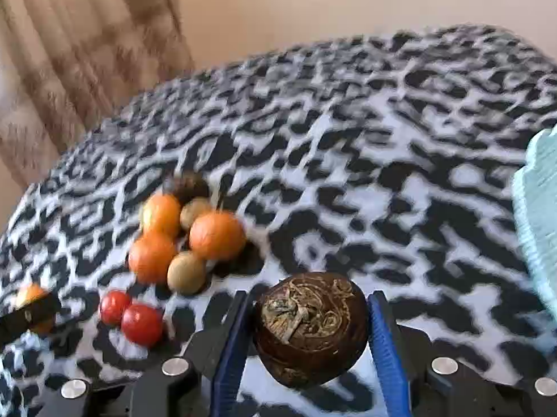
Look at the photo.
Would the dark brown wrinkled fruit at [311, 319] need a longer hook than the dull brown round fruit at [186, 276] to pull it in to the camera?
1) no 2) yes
1
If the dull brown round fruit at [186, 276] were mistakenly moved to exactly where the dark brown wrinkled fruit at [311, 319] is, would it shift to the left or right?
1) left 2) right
2
